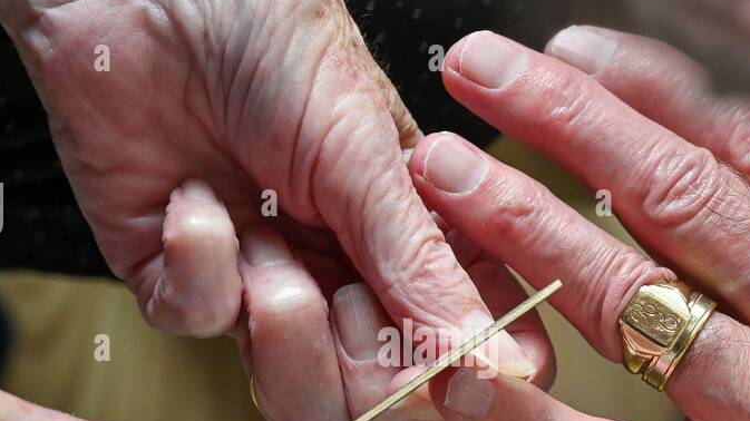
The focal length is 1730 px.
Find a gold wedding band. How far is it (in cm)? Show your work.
Position in the image: (661, 330)
Endpoints: (636, 373), (685, 286)
Size in the image = √((685 − 636)² + (373 − 286)²) = 100 px
Real size ≈ 2.3 cm
Distance from the camera = focal length × real size / size in the image = 1730 × 2.3 / 100 = 39.8 cm
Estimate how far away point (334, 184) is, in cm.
39.2
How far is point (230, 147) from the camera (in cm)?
40.6
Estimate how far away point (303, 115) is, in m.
0.390
